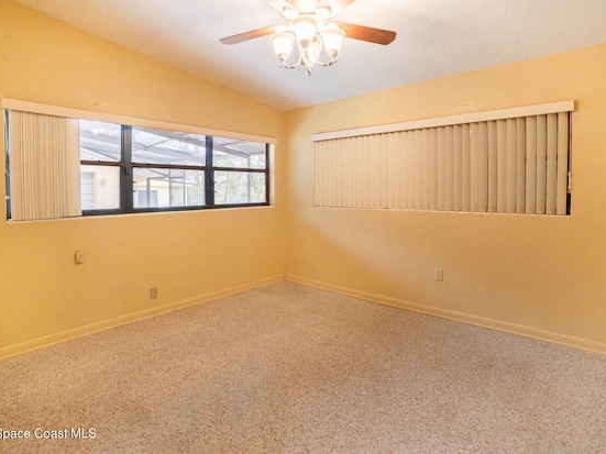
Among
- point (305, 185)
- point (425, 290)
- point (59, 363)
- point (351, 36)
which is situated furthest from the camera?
point (305, 185)

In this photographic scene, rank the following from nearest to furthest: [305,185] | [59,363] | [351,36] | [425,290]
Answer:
[351,36] < [59,363] < [425,290] < [305,185]

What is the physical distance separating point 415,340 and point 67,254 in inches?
127

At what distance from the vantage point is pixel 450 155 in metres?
3.77

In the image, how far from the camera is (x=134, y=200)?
3798 millimetres

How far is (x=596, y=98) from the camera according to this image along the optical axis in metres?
2.95

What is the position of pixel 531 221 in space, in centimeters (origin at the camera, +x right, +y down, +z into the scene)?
(207, -5, 329)

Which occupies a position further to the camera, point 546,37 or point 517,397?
point 546,37

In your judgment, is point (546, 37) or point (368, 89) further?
point (368, 89)

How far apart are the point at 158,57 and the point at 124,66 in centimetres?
37

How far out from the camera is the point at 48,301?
3172 mm

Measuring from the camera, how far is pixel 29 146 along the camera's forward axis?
9.85 ft

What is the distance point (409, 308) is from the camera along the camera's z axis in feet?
13.5

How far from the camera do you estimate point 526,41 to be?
294 cm

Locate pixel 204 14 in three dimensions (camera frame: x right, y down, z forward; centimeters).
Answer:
(-79, -170, 291)

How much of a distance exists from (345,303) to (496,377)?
1944 mm

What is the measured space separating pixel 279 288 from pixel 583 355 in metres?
3.30

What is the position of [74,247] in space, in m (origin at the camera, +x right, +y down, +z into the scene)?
(-2.09, 0.19, 3.30)

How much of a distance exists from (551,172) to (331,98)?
8.51ft

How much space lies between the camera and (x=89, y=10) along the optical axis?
9.73 feet

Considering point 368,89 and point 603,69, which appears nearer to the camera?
point 603,69

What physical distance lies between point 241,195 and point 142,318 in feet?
6.62

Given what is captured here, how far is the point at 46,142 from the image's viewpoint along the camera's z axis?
309 cm
